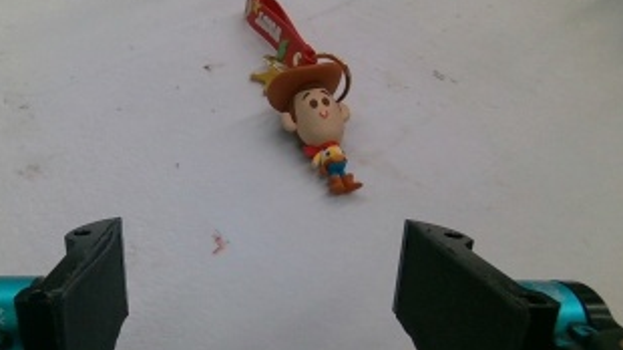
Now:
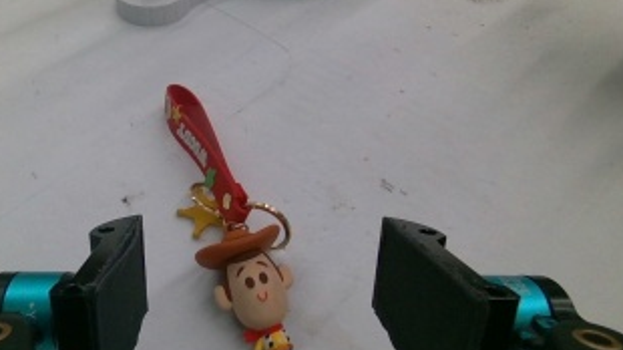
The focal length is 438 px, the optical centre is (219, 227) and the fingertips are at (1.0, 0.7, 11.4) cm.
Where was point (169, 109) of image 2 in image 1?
[250, 5]
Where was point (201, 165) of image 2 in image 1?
[275, 42]
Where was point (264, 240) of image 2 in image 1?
[328, 75]
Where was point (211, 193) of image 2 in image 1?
[281, 62]
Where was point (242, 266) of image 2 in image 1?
[307, 93]
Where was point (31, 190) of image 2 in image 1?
[126, 56]
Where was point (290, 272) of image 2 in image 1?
[348, 110]
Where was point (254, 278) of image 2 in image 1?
[317, 100]
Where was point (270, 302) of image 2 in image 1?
[330, 120]
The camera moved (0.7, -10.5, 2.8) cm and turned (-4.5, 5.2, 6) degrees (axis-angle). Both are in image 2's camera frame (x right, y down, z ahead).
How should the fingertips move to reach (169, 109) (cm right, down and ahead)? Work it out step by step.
Same point in image 1: (250, 5)
Lens distortion: small
With the camera's turn undone = (250, 5) rotated by (4.5, -5.2, -6) degrees = (184, -40)
Disparity in y = -40 - 109 = -149 px
Pixels from centre = -40 - 227 = -267 px
Depth = (focal length * move down - pixels from centre * move ahead) / disparity = (438 * (-10.5) - (-267) * 2.8) / (-149) = (-4599 - (-747.6)) / (-149) = -3851.4 / (-149) = 25.8 cm
Right of the camera = (x - centre x) * depth / focal length = (169 - 219) * 25.8 / 438 = -2.9 cm
Down from the camera = (y - centre y) * depth / focal length = (109 - 227) * 25.8 / 438 = -7.0 cm
From the fingertips = (right, down, depth) - fingertips = (-2.9, -7.0, 25.8) - (1.0, 0.7, 11.4) = (-3.9, -7.7, 14.4) cm
If I closed now, would that point be between the fingertips? no
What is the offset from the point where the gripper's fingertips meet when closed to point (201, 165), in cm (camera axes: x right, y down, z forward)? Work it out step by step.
Same point in image 1: (275, 42)
Lens distortion: small
With the camera's turn undone = (275, 42) rotated by (4.5, -5.2, -6) degrees = (214, -2)
Disparity in y = -2 - 165 = -167 px
Pixels from centre = -2 - 227 = -229 px
Depth = (focal length * move down - pixels from centre * move ahead) / disparity = (438 * (-10.5) - (-229) * 2.8) / (-167) = (-4599 - (-641.2)) / (-167) = -3957.8 / (-167) = 23.7 cm
Right of the camera = (x - centre x) * depth / focal length = (201 - 219) * 23.7 / 438 = -1.0 cm
Down from the camera = (y - centre y) * depth / focal length = (165 - 227) * 23.7 / 438 = -3.4 cm
From the fingertips = (right, down, depth) - fingertips = (-1.0, -3.4, 23.7) - (1.0, 0.7, 11.4) = (-2.0, -4.1, 12.3) cm
If I closed now, would that point be between the fingertips? no
